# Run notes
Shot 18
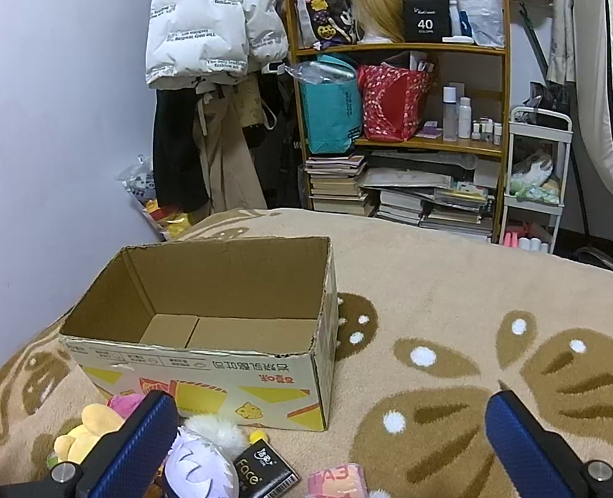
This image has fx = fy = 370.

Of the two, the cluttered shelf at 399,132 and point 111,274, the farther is the cluttered shelf at 399,132.
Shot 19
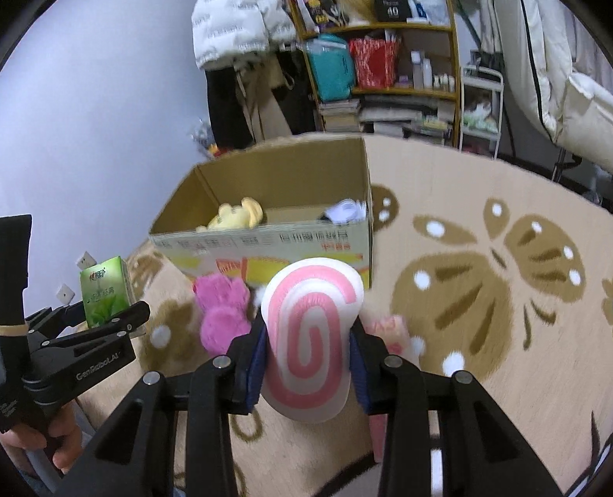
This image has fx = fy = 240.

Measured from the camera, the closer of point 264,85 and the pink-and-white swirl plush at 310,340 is the pink-and-white swirl plush at 310,340.
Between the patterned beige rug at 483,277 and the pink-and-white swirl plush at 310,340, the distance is 0.24 m.
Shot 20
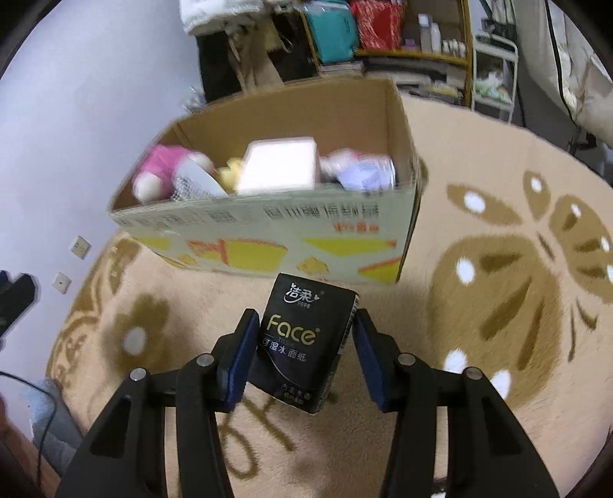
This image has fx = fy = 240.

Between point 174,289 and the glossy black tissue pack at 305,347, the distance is 0.20 m.
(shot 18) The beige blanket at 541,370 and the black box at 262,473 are 0.29 m apart.
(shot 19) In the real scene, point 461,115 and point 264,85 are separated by 0.92 m, point to point.
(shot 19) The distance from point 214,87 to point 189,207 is 0.95 m.
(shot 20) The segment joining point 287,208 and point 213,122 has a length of 0.19 m.
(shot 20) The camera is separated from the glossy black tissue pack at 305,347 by 0.10 m.
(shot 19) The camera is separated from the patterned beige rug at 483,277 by 0.23 m.
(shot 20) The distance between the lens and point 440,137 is 0.27 m.
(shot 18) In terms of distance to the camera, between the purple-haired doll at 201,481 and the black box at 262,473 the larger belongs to the black box.
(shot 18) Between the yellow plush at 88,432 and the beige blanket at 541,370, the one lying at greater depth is the beige blanket.
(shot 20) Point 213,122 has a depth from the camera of 0.22 m.
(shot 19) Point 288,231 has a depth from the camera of 0.19 m.
